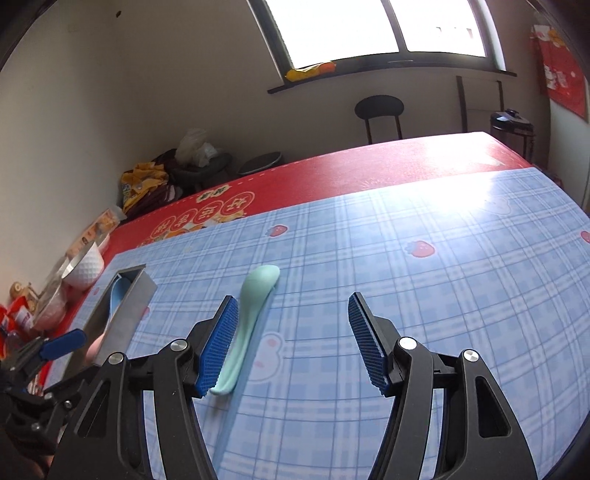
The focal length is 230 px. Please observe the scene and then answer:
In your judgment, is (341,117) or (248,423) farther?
(341,117)

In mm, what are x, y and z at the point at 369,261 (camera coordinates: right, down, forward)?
(75, 16, 209)

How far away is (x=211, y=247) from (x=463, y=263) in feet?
1.06

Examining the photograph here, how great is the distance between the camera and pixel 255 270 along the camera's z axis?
22.9cm

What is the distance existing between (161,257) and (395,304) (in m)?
0.38

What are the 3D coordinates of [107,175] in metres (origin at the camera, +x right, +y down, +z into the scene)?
(-0.891, -0.338, 0.798)

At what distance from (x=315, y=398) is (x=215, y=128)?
4.222ft

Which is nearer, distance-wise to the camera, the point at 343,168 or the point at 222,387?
the point at 222,387

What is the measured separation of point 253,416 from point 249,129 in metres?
1.22

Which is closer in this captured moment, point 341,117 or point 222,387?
point 222,387

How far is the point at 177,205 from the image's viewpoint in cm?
57.0

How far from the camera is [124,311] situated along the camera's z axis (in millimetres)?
224

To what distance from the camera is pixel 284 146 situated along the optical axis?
3.707ft

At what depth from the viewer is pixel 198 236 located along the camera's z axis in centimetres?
37.1

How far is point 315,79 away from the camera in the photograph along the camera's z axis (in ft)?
2.91

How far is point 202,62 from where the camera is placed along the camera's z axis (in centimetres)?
85.1

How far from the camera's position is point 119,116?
2.719ft

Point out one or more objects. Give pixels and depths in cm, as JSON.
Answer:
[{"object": "green spoon", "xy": [254, 299], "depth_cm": 20.2}]
